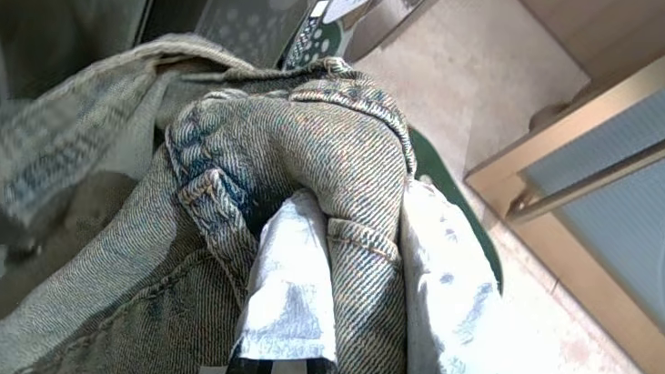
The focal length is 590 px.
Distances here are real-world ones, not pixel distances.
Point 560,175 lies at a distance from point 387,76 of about 39.4 cm.
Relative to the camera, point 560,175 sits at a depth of 103.2 cm.
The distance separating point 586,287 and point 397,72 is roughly 57.4 cm.
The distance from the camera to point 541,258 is 119.1 cm.
